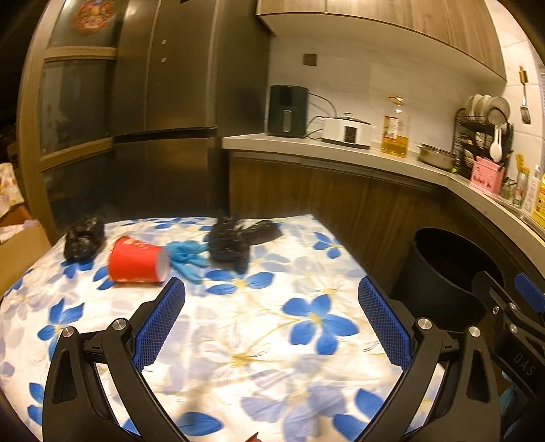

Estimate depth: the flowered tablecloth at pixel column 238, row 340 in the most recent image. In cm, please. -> 21.2 cm
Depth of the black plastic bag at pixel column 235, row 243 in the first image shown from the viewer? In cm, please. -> 31.2 cm
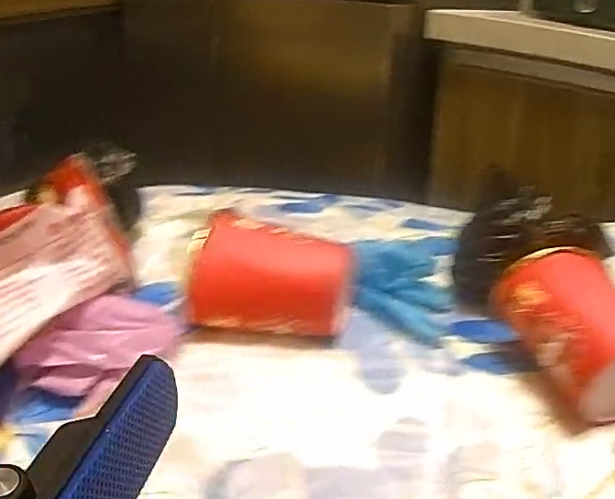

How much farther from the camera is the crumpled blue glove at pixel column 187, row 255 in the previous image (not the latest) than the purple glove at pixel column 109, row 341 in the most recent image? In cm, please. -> 6.6 cm
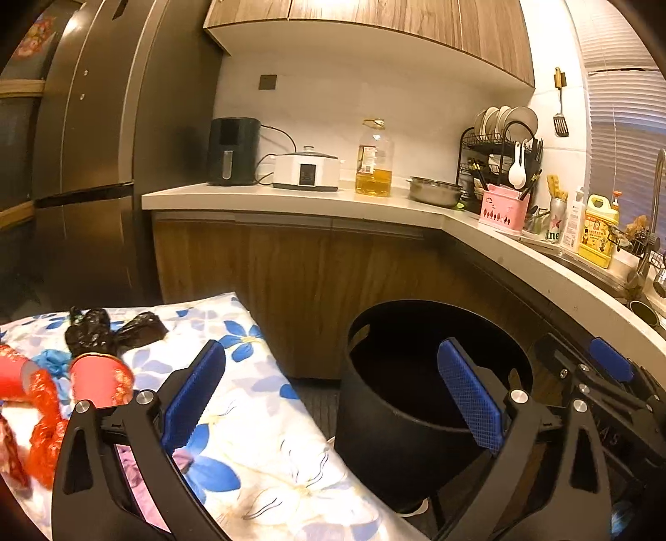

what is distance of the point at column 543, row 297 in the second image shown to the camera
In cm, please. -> 26.9 cm
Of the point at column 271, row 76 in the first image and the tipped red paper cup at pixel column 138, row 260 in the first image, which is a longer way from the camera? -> the point at column 271, row 76 in the first image
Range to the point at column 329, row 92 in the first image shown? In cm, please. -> 111.1 cm
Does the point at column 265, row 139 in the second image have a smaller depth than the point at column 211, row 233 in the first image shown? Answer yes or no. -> no
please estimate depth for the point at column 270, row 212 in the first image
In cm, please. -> 95.9 cm
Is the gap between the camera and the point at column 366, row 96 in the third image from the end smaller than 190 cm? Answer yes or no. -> yes
